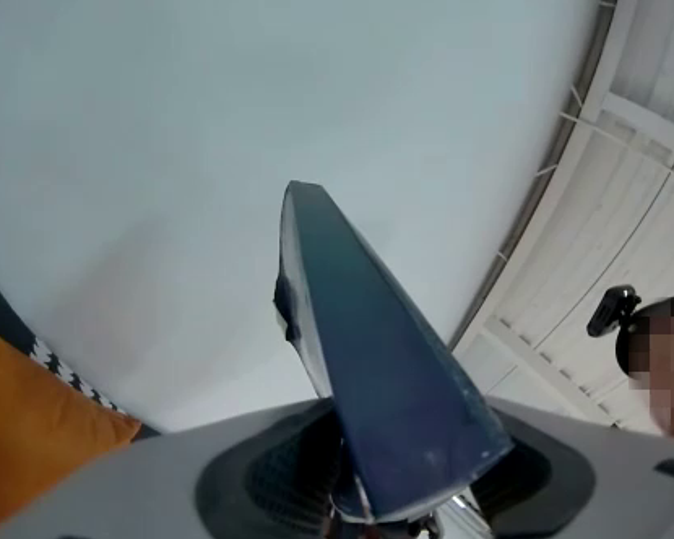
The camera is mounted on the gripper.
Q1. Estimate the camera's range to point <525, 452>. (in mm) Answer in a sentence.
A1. The range from the camera to point <525, 452> is 49 millimetres.

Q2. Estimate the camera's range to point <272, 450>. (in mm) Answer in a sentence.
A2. The range from the camera to point <272, 450> is 67 millimetres.

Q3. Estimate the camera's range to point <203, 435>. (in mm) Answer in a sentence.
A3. The range from the camera to point <203, 435> is 73 millimetres.

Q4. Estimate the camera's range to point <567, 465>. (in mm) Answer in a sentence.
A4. The range from the camera to point <567, 465> is 35 millimetres.

